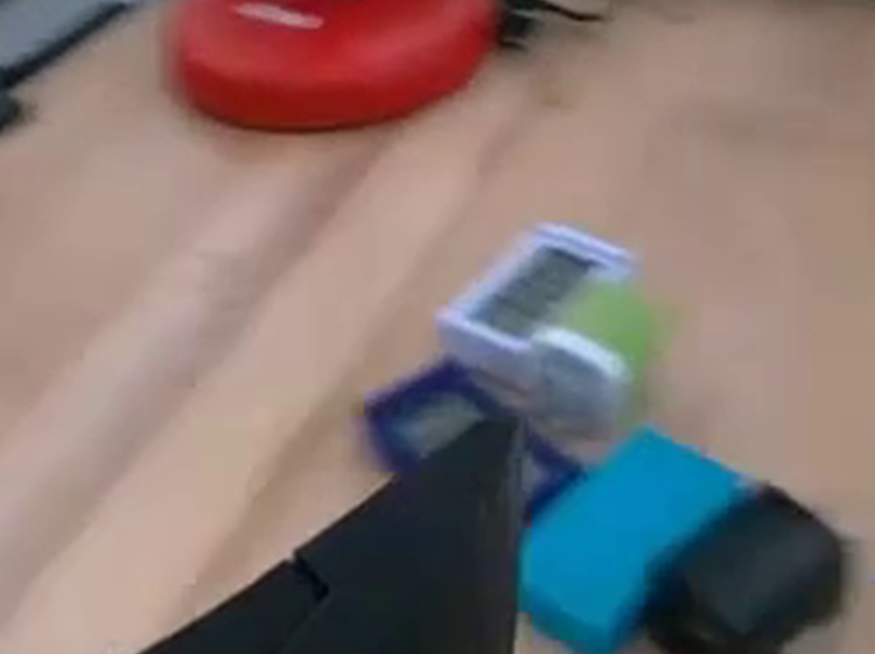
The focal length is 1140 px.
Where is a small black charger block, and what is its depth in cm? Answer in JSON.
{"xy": [747, 592], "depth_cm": 25.1}
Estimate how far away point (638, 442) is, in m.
0.30
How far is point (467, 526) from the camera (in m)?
0.08
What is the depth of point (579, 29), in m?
0.55
